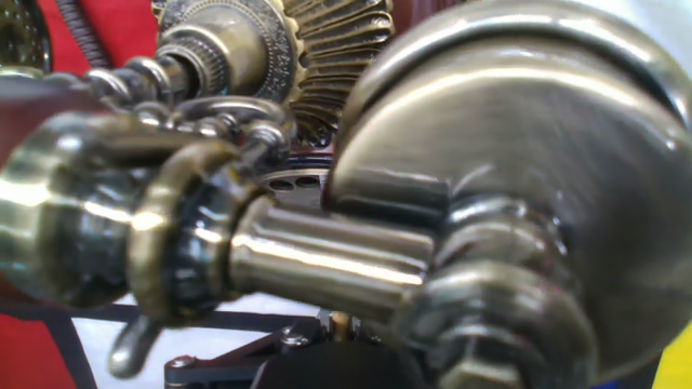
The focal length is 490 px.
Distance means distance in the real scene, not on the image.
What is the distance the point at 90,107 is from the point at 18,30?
109 millimetres

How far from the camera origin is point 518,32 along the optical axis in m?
0.07

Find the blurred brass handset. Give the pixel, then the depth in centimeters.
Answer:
(519, 162), 5.8 centimeters

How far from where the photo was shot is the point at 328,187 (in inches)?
2.79

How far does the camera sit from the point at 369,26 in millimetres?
191

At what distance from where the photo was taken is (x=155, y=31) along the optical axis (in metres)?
0.32

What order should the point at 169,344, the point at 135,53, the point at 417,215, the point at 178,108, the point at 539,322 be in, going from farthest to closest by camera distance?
the point at 169,344, the point at 135,53, the point at 178,108, the point at 417,215, the point at 539,322

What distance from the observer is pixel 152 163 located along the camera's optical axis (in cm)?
6.2

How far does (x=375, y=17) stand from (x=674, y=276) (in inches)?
6.25

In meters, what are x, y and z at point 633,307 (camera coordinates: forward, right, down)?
(0.061, 0.035, 0.015)

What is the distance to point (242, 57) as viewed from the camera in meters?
0.15

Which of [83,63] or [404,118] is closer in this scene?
[404,118]

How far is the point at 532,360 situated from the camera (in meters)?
0.04

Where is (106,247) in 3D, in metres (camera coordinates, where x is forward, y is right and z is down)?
(0.061, -0.030, 0.007)

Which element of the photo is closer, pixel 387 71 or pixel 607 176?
pixel 607 176

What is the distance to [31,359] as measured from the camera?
1.641 feet

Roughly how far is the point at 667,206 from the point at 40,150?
7.4 centimetres
